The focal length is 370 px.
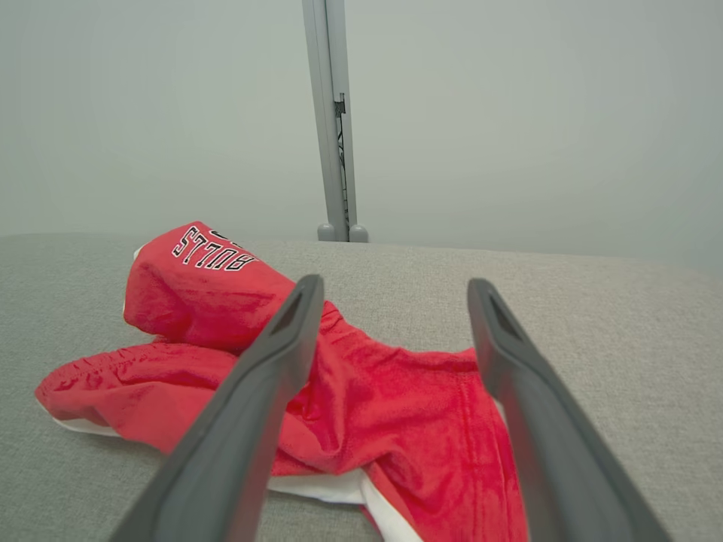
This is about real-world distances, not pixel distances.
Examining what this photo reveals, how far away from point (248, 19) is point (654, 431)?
748 millimetres

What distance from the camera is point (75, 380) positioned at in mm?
223

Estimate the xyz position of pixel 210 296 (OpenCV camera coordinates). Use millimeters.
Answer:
(-91, 15, 230)

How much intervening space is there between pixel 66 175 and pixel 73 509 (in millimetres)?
887

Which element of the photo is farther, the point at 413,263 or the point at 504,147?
the point at 504,147

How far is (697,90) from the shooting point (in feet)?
1.638

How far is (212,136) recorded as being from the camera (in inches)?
28.79

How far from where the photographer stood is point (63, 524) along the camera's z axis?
20.7cm

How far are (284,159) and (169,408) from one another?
0.607 m

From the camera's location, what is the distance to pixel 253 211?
2.641 feet

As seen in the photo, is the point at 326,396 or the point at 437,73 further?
the point at 437,73

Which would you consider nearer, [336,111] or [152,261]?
[152,261]

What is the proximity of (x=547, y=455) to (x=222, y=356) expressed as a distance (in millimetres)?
224

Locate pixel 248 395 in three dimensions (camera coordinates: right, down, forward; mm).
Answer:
(-21, 23, 69)

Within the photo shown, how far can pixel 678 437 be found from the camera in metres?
0.210

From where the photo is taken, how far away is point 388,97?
0.618m

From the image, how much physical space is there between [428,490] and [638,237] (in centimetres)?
69.8

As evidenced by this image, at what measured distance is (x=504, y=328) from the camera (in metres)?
0.084

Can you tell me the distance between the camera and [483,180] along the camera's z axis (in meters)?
0.656

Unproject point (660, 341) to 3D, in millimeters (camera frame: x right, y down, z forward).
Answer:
(251, 60, 282)

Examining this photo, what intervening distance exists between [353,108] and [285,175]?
19.5cm

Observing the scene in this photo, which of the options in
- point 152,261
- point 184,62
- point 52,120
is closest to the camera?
point 152,261

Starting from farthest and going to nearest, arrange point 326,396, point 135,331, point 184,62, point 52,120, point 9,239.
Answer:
point 52,120 → point 184,62 → point 9,239 → point 135,331 → point 326,396
